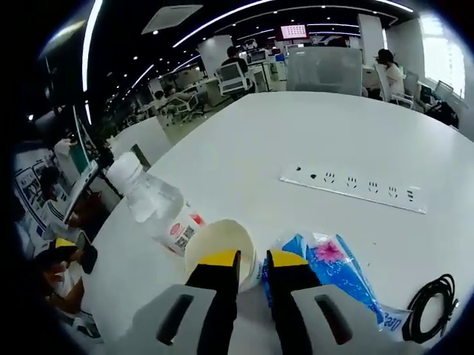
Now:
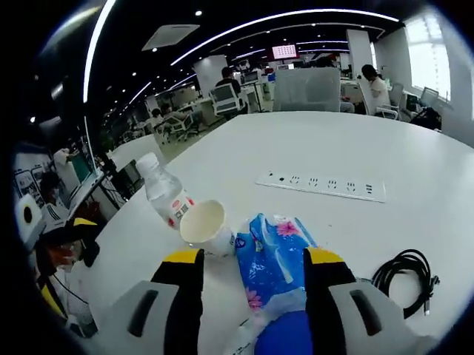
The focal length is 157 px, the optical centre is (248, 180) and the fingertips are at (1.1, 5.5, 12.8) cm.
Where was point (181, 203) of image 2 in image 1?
[183, 225]
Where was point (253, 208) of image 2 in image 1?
[281, 217]
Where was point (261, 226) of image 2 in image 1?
[303, 253]
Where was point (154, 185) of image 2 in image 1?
[139, 201]
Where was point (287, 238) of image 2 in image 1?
[333, 265]
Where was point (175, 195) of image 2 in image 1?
[173, 215]
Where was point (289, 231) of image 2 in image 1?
[331, 254]
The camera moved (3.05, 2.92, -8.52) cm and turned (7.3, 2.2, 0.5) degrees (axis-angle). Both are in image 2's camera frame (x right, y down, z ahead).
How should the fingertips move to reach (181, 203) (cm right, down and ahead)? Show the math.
Match in image 1: (183, 225)
Lens distortion: small
Corrected for the turn = (183, 225) rotated by (-7.3, -2.2, -0.5) degrees = (173, 249)
Disparity in y = 249 - 203 = 46 px
Pixels from centre = 249 - 180 = 69 px
Depth = (focal length * move down - pixels from centre * move ahead) / disparity = (157 * 2.92 - 69 * (-8.52)) / 46 = (458.44 - (-587.88)) / 46 = 1046.32 / 46 = 22.7 cm
Right of the camera ≈ -10.4 cm
Down from the camera ≈ 3.5 cm
Offset = (right, down, depth) - fingertips = (-10.4, 3.5, 22.7) - (1.1, 5.5, 12.8) = (-11.5, -2.0, 9.9) cm
Between the fingers? no
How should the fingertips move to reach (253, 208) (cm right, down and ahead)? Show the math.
Match in image 1: (281, 217)
Lens distortion: small
Corrected for the turn = (281, 217) rotated by (-7.3, -2.2, -0.5) degrees = (276, 238)
Disparity in y = 238 - 208 = 30 px
Pixels from centre = 238 - 180 = 58 px
Depth = (focal length * move down - pixels from centre * move ahead) / disparity = (157 * 2.92 - 58 * (-8.52)) / 30 = (458.44 - (-494.16)) / 30 = 952.6 / 30 = 31.8 cm
Right of the camera = (x - centre x) * depth / focal length = (253 - 248) * 31.8 / 157 = 1.0 cm
Down from the camera = (y - centre y) * depth / focal length = (208 - 180) * 31.8 / 157 = 5.7 cm
Offset = (right, down, depth) - fingertips = (1.0, 5.7, 31.8) - (1.1, 5.5, 12.8) = (-0.1, 0.2, 19.0) cm
Between the fingers? no
